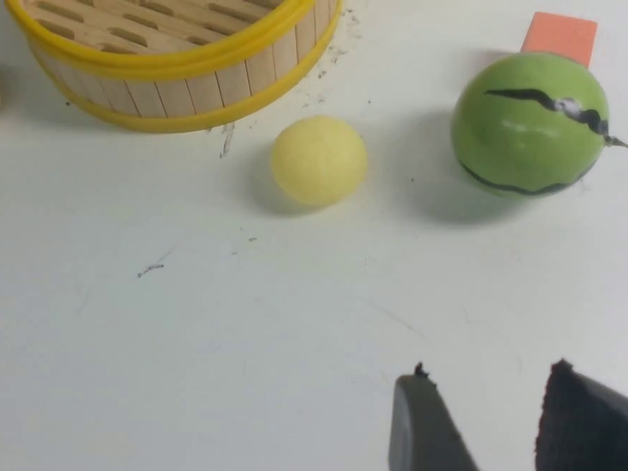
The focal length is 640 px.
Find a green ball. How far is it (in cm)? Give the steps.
Location: (530, 139)
Opposite edges: (530, 52), (530, 195)
Apparent span = 195 - 52 = 143 px
Real span ≈ 6.9 cm
Depth = focal length · real span / apparent span = 640 · 6.9 / 143 = 30.9 cm
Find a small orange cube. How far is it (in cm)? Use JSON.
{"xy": [562, 34], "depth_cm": 36.6}
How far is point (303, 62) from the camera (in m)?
0.41
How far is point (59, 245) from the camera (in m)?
0.40
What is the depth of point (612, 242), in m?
0.35
